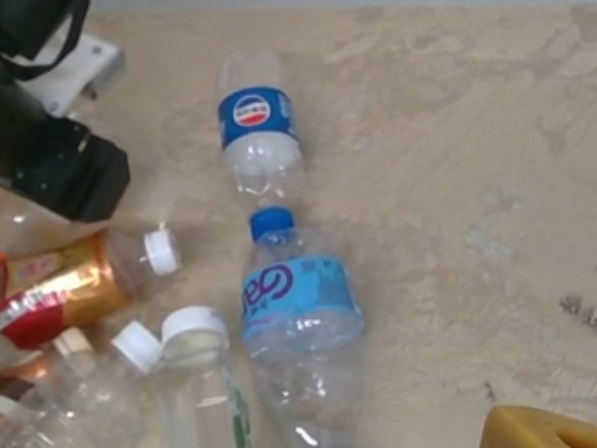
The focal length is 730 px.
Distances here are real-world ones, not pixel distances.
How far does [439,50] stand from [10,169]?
34.6 cm

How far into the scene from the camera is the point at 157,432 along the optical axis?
1.496 feet

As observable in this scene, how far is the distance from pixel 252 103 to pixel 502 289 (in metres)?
0.21

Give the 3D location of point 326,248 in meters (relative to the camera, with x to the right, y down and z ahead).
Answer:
(0.016, 0.015, 0.455)

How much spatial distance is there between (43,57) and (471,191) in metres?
0.30

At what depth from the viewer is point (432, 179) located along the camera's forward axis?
0.52 meters

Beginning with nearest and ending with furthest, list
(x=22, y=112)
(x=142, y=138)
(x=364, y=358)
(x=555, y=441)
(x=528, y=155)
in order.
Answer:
1. (x=555, y=441)
2. (x=22, y=112)
3. (x=364, y=358)
4. (x=528, y=155)
5. (x=142, y=138)

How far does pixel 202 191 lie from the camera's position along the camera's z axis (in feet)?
1.85

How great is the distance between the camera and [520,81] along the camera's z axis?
0.55 meters

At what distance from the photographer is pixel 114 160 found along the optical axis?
0.49 metres

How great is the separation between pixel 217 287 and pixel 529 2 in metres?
0.34

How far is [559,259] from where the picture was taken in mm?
462

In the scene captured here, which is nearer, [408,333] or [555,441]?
[555,441]

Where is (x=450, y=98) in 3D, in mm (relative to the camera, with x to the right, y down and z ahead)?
(114, -95, 557)

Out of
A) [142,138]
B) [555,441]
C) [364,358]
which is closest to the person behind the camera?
[555,441]

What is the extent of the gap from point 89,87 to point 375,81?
22.9 cm

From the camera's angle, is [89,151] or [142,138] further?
[142,138]

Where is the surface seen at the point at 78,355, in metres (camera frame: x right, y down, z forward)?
(-0.144, 0.086, 0.464)

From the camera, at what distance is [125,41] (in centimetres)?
70.1

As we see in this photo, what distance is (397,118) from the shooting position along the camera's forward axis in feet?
1.83

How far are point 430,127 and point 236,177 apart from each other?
151 millimetres

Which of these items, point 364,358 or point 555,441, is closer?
point 555,441

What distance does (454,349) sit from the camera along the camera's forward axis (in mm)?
444
